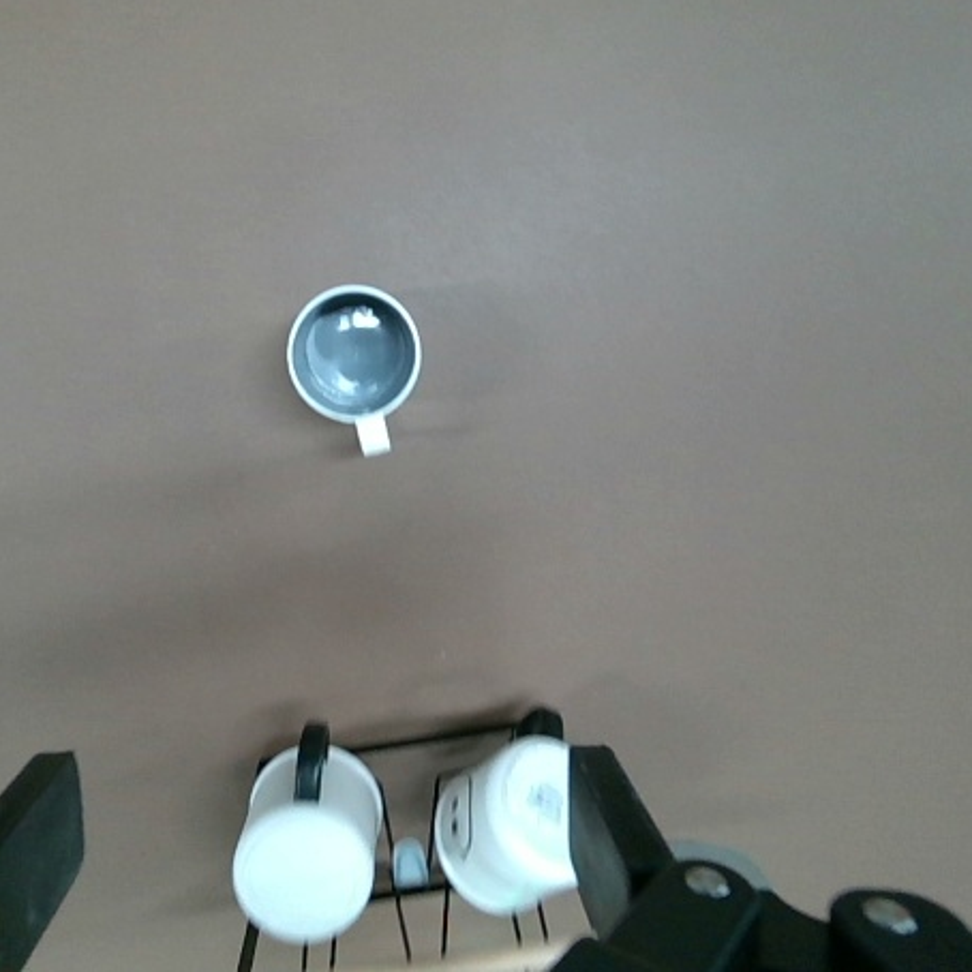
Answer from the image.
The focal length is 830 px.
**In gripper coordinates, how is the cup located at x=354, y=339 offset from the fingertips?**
left: 0.3cm, up: 9.6cm, forward: 42.9cm

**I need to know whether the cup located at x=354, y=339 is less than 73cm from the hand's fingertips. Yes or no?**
yes

